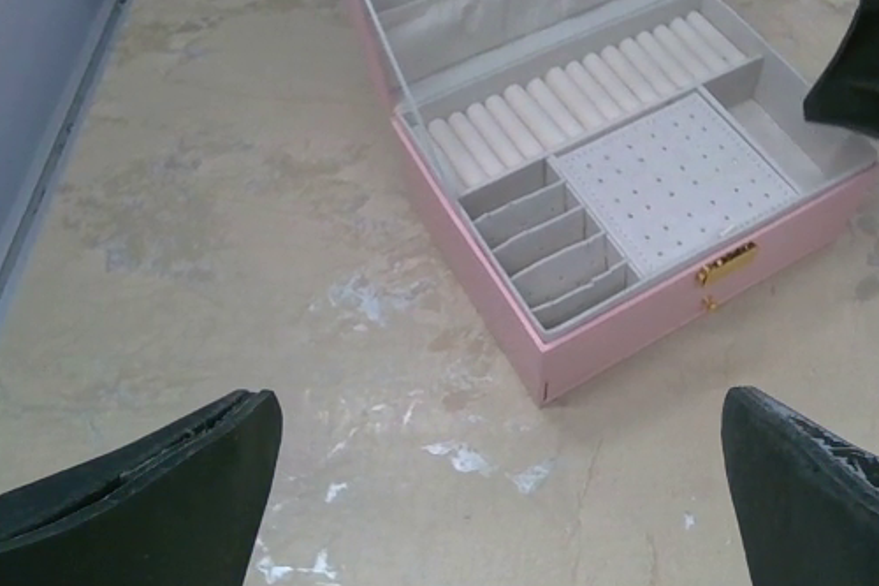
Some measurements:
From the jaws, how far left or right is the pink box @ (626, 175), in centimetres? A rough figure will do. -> Right by 6 centimetres.
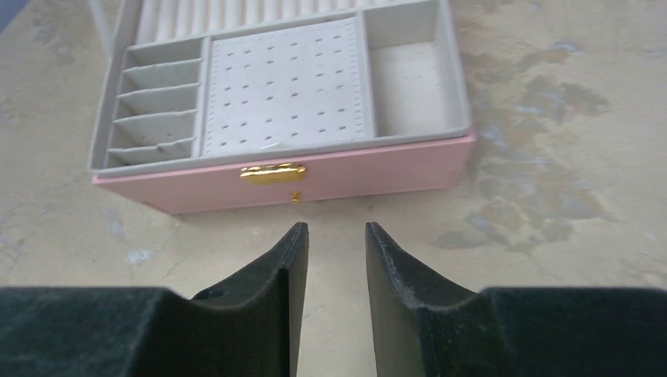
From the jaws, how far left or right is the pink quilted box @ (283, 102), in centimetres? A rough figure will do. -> Left by 3 centimetres.
